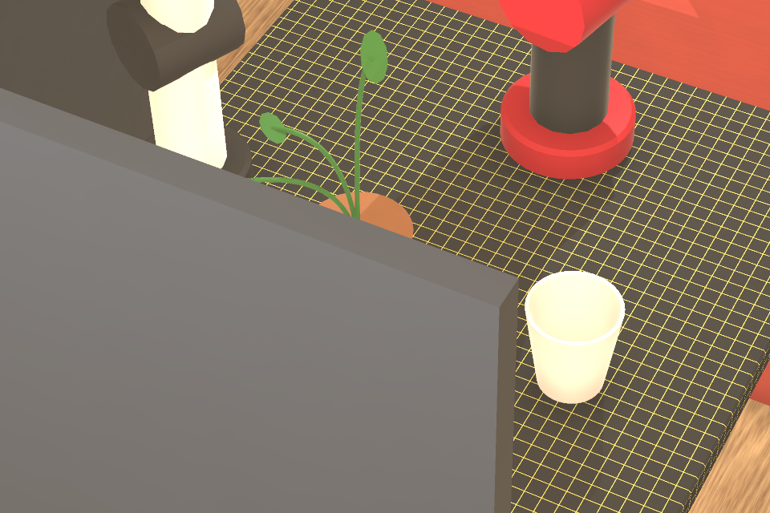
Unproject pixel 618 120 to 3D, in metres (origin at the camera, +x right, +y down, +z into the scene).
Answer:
(0.205, -0.119, 1.791)

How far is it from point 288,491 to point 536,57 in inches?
29.06

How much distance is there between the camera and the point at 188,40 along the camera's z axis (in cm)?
163.0

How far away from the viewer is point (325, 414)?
1025 mm

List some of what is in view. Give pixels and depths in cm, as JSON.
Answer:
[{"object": "cup", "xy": [573, 320], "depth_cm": 162.8}]

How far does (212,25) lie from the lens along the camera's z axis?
5.378 ft

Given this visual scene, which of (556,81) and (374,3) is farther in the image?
(374,3)

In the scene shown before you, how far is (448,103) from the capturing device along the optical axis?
1.864 metres

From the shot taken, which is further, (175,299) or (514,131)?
(514,131)

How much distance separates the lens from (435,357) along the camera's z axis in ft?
3.111

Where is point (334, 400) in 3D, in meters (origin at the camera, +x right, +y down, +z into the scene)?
(-0.025, 0.071, 1.013)

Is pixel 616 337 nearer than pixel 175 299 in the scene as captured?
No

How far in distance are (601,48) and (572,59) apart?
0.026m

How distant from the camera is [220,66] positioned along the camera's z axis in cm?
293.5

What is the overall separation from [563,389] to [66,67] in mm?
653

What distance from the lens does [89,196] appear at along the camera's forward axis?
99.8 cm

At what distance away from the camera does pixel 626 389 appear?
1625 mm

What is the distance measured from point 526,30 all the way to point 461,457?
0.770m
